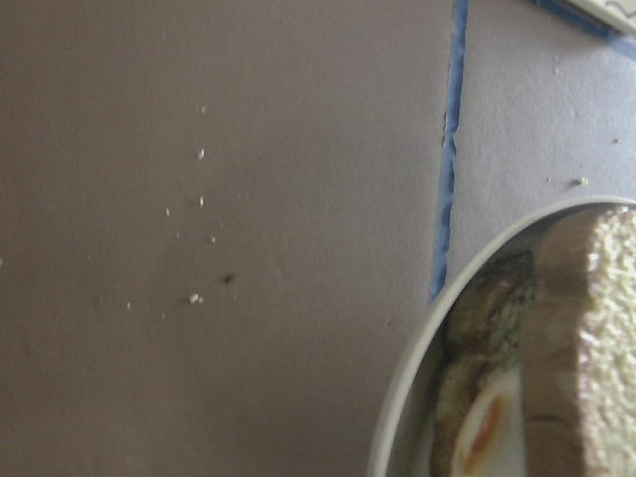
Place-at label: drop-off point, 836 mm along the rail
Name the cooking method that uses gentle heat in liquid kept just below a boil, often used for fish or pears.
Poaching
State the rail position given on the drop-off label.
The label gives the drop-off point as 836 mm along the rail.
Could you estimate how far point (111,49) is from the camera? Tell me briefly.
Estimated at 0.21 m.
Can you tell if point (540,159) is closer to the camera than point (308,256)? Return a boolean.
false
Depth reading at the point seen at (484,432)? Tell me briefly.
0.15 m, roughly.
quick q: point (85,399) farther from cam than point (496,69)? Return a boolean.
false
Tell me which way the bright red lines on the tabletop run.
The lines on the surface are blue, not red, and the longest one runs roughly up and down the picture.
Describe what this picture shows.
A brownish-grey surface with blue lines is scattered with small crumbs, and a round pale-rimmed dish holding what looks like bread sits at the lower right.
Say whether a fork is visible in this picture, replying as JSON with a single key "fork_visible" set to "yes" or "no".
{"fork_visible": "no"}
